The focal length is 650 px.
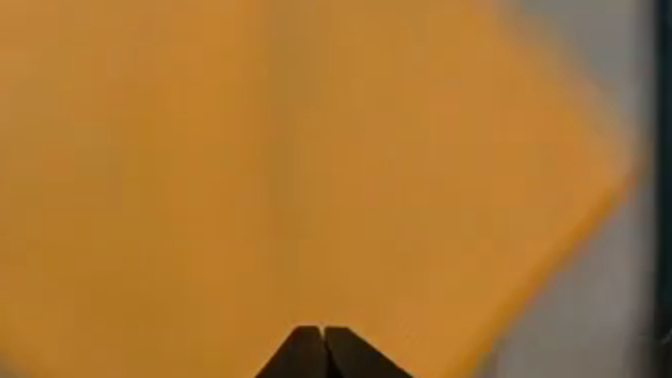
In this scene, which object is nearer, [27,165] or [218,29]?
[27,165]

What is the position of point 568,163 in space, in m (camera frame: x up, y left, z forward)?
(0.009, -0.090, 0.266)

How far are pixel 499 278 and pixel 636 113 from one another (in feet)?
0.357

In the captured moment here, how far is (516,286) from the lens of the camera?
0.235 metres

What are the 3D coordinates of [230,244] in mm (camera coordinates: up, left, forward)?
(-17, 32, 191)

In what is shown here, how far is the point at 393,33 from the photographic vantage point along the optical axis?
0.817ft

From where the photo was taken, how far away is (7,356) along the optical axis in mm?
152

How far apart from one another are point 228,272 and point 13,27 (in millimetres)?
94

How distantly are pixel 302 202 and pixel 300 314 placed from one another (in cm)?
3.6

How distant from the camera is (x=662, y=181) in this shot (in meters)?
0.282

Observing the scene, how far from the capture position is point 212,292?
18.3 cm

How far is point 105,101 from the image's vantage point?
189 millimetres

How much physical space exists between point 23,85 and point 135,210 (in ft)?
0.155

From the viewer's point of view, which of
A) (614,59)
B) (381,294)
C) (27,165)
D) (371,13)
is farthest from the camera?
(614,59)

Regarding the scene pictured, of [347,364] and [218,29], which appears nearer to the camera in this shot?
[347,364]

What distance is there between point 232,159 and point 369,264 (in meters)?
0.055

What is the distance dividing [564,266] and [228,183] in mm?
130

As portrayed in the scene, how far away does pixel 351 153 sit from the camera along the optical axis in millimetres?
223

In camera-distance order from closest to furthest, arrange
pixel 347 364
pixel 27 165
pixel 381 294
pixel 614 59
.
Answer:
pixel 347 364, pixel 27 165, pixel 381 294, pixel 614 59

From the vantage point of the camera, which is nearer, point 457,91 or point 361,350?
point 361,350

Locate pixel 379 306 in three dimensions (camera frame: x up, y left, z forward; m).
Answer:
(-0.038, -0.013, 0.207)

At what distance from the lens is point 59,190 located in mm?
173

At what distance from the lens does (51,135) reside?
0.178 metres
